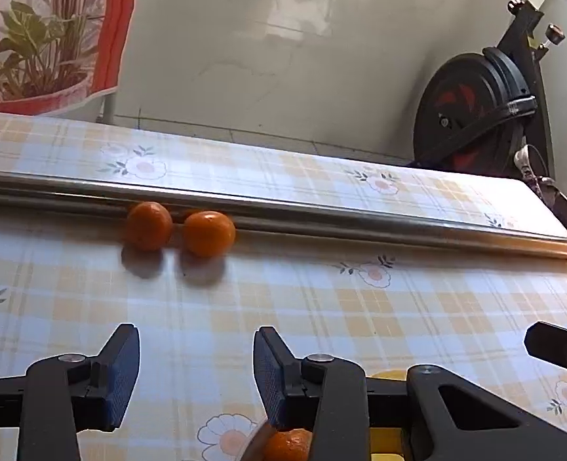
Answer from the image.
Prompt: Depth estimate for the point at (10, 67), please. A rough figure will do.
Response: Approx. 859 mm

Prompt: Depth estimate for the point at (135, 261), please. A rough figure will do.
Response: Approx. 346 mm

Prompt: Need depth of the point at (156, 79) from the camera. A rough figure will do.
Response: Approx. 1410 mm

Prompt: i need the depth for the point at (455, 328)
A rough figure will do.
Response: Approx. 403 mm

